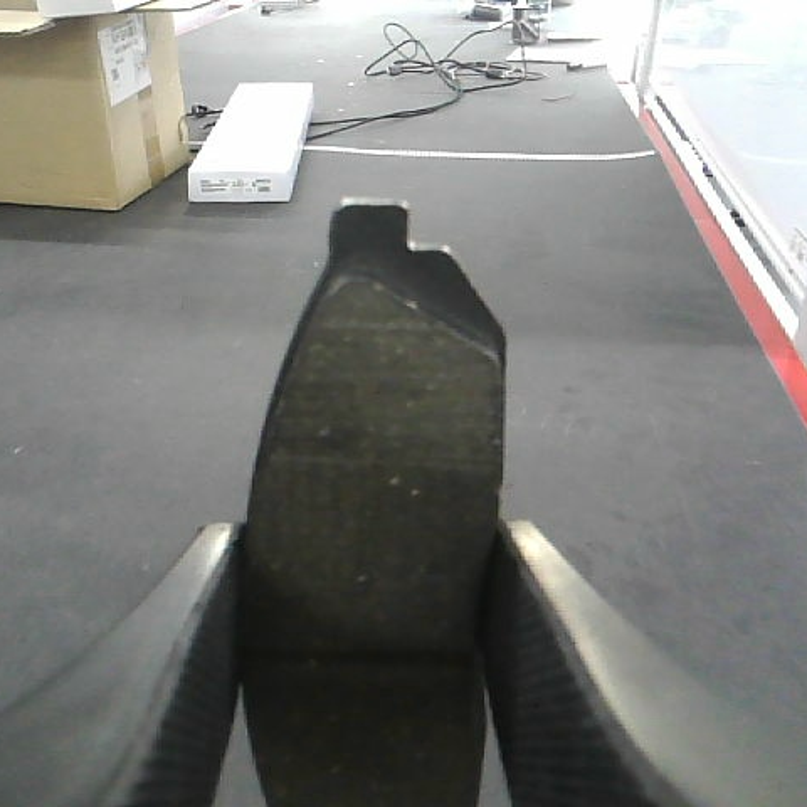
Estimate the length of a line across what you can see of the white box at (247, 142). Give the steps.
Physical span: about 14.1 cm
Endpoints: (205, 142), (303, 142)
Span in the image = 303 - 205 = 98 px
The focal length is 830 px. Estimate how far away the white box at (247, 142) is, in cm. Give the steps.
Depth = focal length * physical span / span in the image = 830 * 14.1 / 98 = 119.4 cm
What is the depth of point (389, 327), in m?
0.115
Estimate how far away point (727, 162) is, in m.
1.139
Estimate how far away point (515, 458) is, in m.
0.613
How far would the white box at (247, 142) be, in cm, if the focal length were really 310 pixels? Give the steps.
Depth = focal length * physical span / span in the image = 310 * 14.1 / 98 = 44.6 cm
